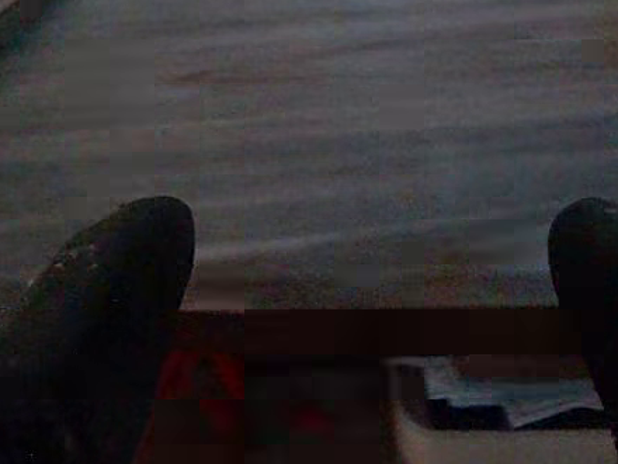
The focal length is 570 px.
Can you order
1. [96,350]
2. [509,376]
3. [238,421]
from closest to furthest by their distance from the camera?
[96,350] → [509,376] → [238,421]

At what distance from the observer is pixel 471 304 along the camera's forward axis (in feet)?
0.448

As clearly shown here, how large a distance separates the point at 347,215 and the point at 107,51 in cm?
15.4

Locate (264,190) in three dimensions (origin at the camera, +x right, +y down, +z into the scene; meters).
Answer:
(-0.012, -0.012, 0.164)

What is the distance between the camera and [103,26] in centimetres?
27.0

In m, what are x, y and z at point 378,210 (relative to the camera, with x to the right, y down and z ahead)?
(0.019, -0.006, 0.155)

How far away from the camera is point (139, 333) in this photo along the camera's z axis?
0.079 metres

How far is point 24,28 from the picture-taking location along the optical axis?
26.8cm

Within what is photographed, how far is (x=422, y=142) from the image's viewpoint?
178 mm

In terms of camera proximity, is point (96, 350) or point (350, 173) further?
point (350, 173)

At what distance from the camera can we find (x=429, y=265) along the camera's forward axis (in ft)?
0.472

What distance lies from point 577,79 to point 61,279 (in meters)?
0.197

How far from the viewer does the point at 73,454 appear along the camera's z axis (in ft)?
0.209

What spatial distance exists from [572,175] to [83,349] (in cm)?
14.3

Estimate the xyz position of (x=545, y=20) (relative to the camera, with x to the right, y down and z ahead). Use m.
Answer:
(0.108, -0.096, 0.248)

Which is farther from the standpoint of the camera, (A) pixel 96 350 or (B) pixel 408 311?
(B) pixel 408 311

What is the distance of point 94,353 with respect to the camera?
6.8cm

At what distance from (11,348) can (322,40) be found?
0.682 feet

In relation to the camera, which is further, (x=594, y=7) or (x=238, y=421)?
(x=238, y=421)

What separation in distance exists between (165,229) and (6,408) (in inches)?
1.52

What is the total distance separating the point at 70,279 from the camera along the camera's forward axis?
0.073m

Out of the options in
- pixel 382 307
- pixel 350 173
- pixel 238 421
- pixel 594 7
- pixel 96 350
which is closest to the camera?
pixel 96 350

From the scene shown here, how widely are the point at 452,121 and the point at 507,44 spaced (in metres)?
0.071
